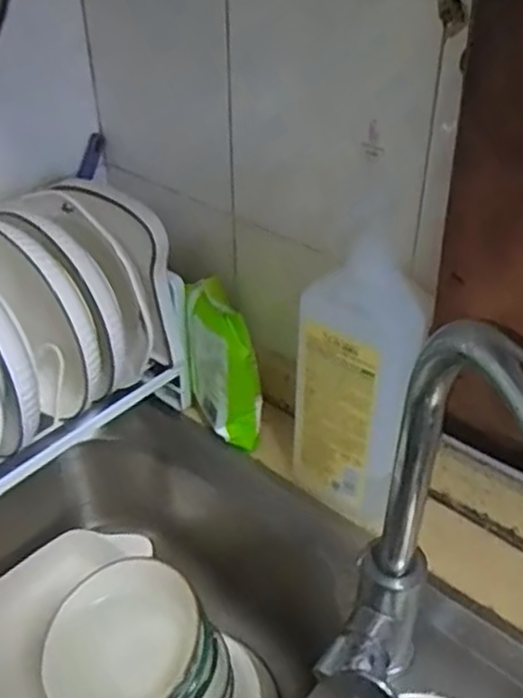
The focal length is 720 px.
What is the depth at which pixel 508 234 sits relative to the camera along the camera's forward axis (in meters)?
0.425

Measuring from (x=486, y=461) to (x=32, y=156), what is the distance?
0.511m

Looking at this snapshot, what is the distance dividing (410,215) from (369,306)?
0.086 metres

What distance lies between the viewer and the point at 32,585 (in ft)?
2.537

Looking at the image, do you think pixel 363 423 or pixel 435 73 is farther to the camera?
pixel 363 423

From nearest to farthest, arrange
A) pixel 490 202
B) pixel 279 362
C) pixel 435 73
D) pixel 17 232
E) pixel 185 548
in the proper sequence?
pixel 490 202
pixel 435 73
pixel 17 232
pixel 279 362
pixel 185 548

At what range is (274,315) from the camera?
71.1 cm

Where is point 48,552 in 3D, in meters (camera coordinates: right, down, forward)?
(-0.221, 0.211, 0.777)

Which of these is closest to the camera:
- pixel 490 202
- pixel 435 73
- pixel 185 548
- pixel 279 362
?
pixel 490 202

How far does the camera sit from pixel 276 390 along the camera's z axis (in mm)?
733

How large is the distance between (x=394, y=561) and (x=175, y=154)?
0.523 meters

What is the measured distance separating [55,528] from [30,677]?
6.08 inches

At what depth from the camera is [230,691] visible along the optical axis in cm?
60.6

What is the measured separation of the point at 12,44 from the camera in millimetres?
596

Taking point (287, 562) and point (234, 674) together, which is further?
point (287, 562)

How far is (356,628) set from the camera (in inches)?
19.32

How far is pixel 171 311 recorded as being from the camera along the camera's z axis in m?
0.670

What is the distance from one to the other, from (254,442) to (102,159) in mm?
345

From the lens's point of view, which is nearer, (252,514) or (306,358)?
(306,358)

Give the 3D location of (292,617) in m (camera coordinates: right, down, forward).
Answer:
(0.036, 0.296, 0.804)

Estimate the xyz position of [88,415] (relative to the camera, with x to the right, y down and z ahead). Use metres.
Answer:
(-0.152, 0.059, 0.654)

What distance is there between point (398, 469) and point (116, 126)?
533 mm

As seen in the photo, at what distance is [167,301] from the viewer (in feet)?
2.171
